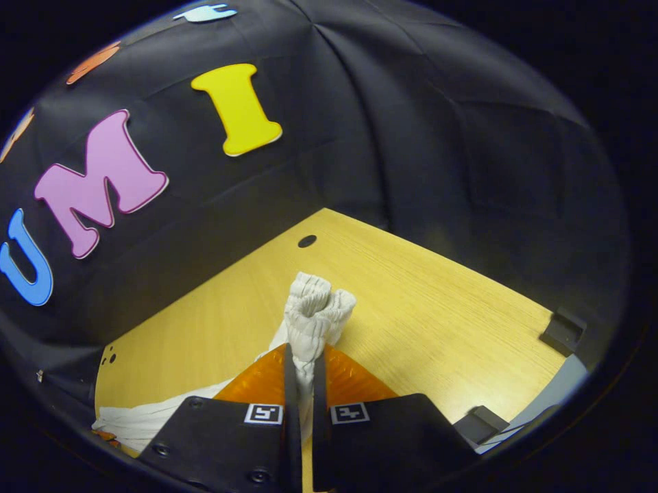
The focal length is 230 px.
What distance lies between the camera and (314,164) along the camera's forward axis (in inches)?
24.75

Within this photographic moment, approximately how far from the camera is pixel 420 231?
680 millimetres

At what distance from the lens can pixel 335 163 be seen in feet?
2.145

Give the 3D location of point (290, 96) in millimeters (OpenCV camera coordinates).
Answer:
(-88, -475, 470)

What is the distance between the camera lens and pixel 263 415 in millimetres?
54

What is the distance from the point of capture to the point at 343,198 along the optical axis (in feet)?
2.331

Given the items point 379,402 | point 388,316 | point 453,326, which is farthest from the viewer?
point 388,316

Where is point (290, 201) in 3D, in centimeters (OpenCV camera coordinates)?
(-11.5, -15.5, 64.7)

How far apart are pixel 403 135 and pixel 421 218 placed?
29.7cm

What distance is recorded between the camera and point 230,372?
11.49 inches

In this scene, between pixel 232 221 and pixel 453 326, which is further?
pixel 232 221

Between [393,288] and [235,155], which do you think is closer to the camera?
[393,288]

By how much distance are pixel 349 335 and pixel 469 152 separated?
0.589m

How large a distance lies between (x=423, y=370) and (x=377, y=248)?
29.1 cm

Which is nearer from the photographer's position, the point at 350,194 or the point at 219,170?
the point at 219,170

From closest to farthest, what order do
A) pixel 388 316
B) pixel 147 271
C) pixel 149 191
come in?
1. pixel 388 316
2. pixel 149 191
3. pixel 147 271

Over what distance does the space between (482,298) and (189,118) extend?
69.9 centimetres

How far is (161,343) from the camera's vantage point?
1.350 feet

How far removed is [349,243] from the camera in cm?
49.9

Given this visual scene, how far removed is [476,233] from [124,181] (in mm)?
976

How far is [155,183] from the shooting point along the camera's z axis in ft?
1.256

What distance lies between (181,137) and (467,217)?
31.70 inches

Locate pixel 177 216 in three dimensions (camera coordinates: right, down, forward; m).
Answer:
(-0.380, -0.090, 0.460)
